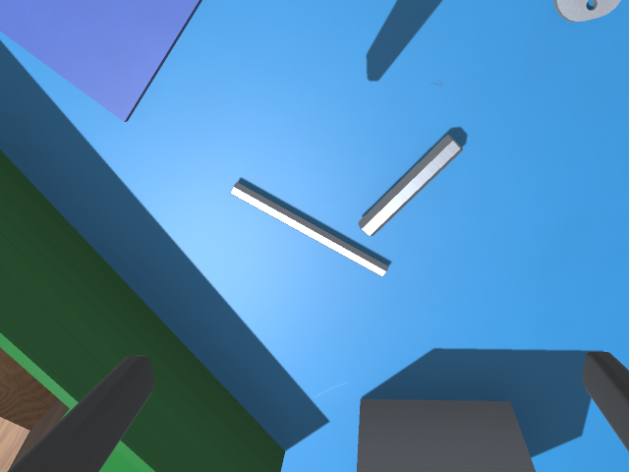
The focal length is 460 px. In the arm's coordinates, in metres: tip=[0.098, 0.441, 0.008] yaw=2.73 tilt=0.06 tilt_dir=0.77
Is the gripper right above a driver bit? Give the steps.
Driver bit: at (410, 185)
Going straight down, the gripper lands at: (373, 211)
Gap right in the image ≈ 0.015 m
Gap up in the image ≈ 0.012 m
Image right, in the arm's axes = (cos(yaw), sin(yaw)) = (cos(2.73), sin(2.73)) = (-0.916, 0.400)
Image up, in the arm's axes = (-sin(yaw), cos(yaw)) = (-0.400, -0.916)
Move = gap right × image right + gap up × image up = 0.015 × (-0.916, 0.400) + 0.012 × (-0.400, -0.916) = (-0.019, -0.005) m
New position = tip + move = (0.098, 0.441) + (-0.019, -0.005) = (0.079, 0.436) m
Length of the move = √((-0.019)² + (-0.005)²) = 0.01965 m
Lined up (within 0.02 m)? 0.01965 < 0.02, so yes
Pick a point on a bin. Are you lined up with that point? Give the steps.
Bin: at (85, 321)
Going straight down, the gripper lands at: (373, 211)
Gap right in the image ≈ -0.121 m
Gap up in the image ≈ -0.040 m
Image right, in the arm's axes = (cos(yaw), sin(yaw)) = (cos(2.73), sin(2.73)) = (-0.916, 0.400)
Image up, in the arm's axes = (-sin(yaw), cos(yaw)) = (-0.400, -0.916)
Move = gap right × image right + gap up × image up = -0.121 × (-0.916, 0.400) + (-0.040) × (-0.400, -0.916) = (0.127, -0.012) m
New position = tip + move = (0.098, 0.441) + (0.127, -0.012) = (0.225, 0.429) m
Length of the move = √(0.127² + (-0.012)²) = 0.128 m
Lined up (within 0.02 m)? 0.128 ≥ 0.02, so no
